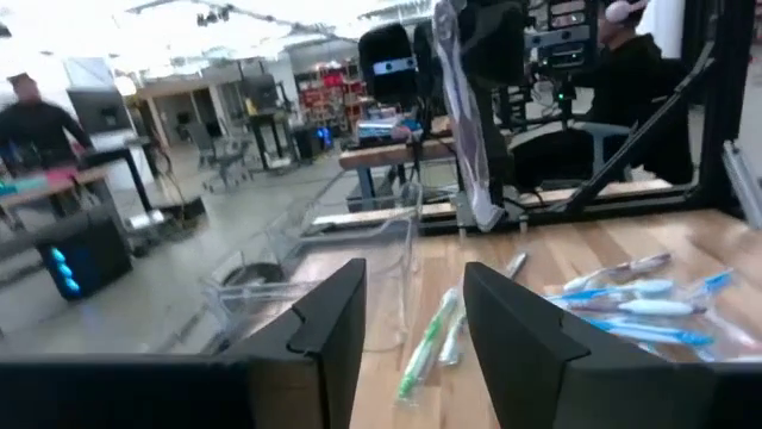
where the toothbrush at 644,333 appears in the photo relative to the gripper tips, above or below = below
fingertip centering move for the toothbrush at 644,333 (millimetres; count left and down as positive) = (-240, +174)
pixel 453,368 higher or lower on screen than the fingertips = lower
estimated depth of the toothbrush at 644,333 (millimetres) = 367
